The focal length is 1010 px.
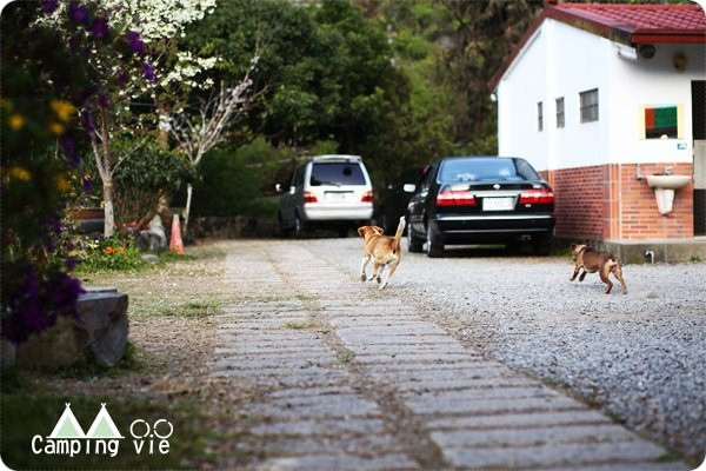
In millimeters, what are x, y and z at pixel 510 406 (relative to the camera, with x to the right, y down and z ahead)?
(752, 820, 4848)

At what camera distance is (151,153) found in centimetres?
1772

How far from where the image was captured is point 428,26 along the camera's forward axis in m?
46.9

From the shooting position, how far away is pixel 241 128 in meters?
26.5

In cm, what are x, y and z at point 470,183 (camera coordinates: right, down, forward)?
(171, -77, 1483)

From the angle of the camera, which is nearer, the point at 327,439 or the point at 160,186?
the point at 327,439

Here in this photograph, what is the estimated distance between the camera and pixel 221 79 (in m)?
24.3

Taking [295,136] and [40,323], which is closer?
[40,323]

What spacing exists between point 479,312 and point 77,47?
4.38 m

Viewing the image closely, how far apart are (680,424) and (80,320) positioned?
3.37 meters

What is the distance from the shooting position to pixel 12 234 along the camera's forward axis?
566cm

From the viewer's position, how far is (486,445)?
4.15 metres

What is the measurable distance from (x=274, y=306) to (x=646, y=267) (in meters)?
6.23

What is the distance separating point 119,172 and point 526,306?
971 centimetres

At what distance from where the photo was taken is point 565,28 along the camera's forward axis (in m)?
17.0

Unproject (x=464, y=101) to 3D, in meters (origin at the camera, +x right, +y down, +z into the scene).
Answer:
(4.13, -4.96, 37.59)

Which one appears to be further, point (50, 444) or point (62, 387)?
point (62, 387)

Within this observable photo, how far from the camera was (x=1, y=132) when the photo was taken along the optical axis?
4.40 metres

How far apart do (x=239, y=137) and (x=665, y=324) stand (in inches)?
775

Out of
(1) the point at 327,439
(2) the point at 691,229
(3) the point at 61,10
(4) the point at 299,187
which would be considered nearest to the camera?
(1) the point at 327,439

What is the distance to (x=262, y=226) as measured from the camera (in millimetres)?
27828

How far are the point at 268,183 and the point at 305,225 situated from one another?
6.17 metres

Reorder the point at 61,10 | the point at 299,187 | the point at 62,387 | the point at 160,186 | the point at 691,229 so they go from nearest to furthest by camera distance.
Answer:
1. the point at 62,387
2. the point at 61,10
3. the point at 691,229
4. the point at 160,186
5. the point at 299,187
